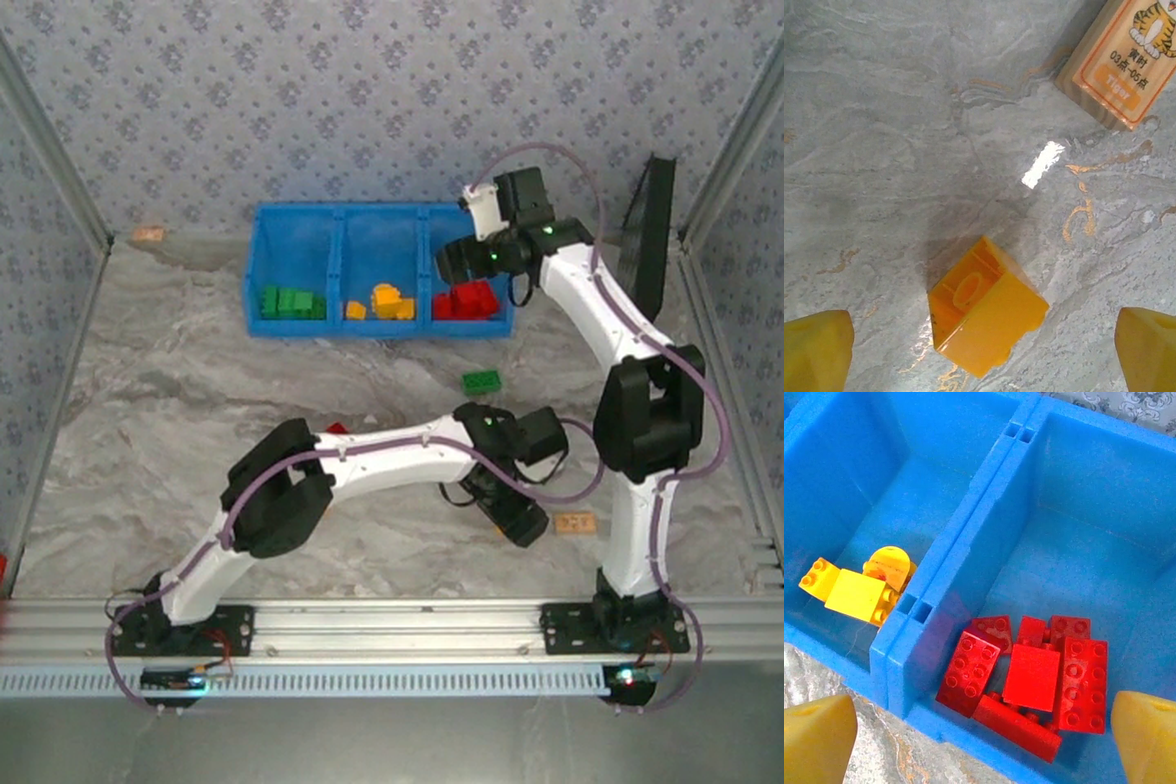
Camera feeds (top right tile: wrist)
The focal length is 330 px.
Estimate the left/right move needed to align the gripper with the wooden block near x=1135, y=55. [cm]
I'd say 4.7 centimeters right.
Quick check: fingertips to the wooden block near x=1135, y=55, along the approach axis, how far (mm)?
That'd be 44 millimeters.
